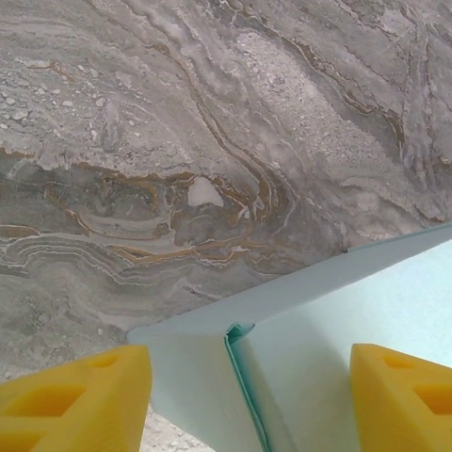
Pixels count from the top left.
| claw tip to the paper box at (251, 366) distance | 7 mm |
